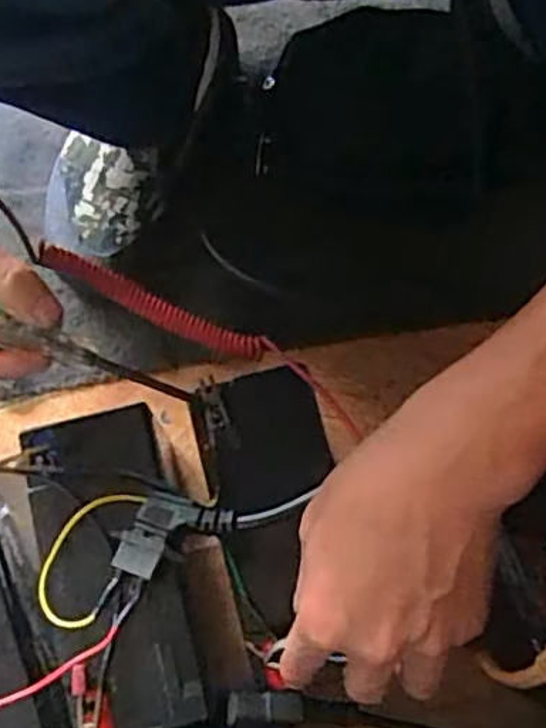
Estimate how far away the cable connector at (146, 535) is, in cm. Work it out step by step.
Opposite edges: (160, 500), (132, 577)
Actual span ≈ 4.3 cm
Apparent span = √((160 − 132)² + (577 − 500)²) = 82 px
Focal length ≈ 820 px
Depth = focal length × actual span ÷ apparent span = 820 × 4.3 ÷ 82 = 43.0 cm
